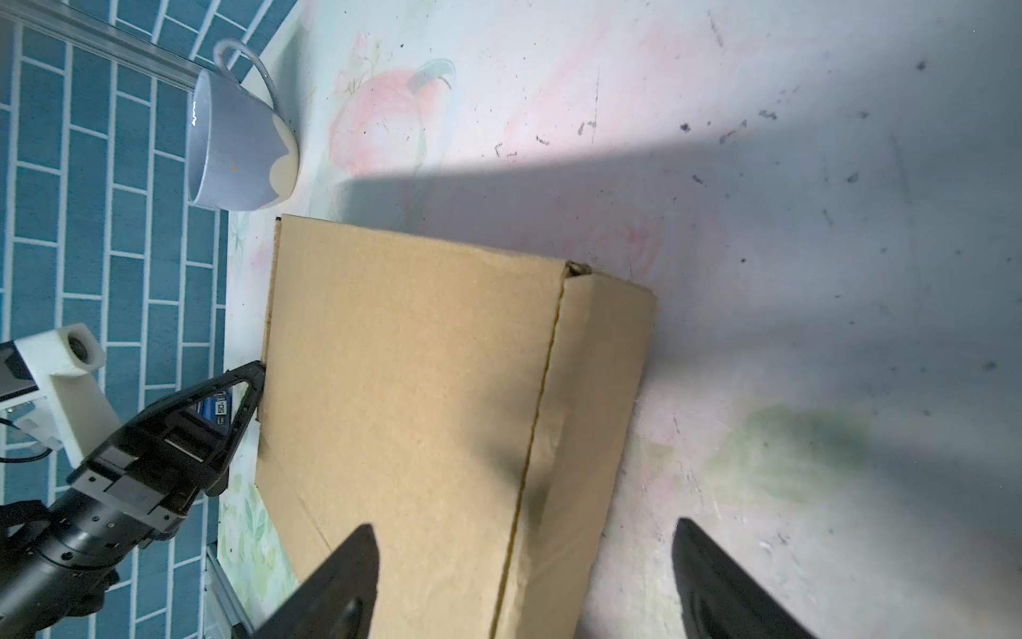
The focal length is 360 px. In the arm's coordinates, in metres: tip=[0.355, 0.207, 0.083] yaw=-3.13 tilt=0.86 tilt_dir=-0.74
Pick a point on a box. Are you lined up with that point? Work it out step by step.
Box: at (455, 360)
Where the gripper would land if it went straight down: (546, 520)
Error right in the image ≈ -0.037 m
Error up in the image ≈ 0.042 m
Image right, in the arm's axes = (cos(yaw), sin(yaw)) = (cos(-3.13), sin(-3.13)) = (-1.000, -0.012)
Image up, in the arm's axes = (-sin(yaw), cos(yaw)) = (0.012, -1.000)
Move = error right · image right + error up · image up = -0.037 · (-1.000, -0.012) + 0.042 · (0.012, -1.000) = (0.038, -0.042) m
New position = tip + move = (0.355, 0.207) + (0.038, -0.042) = (0.393, 0.165) m
Distance to move = √(0.038² + (-0.042)²) = 0.057 m
Lined up (within 0.02 m)? 0.057 ≥ 0.02, so no
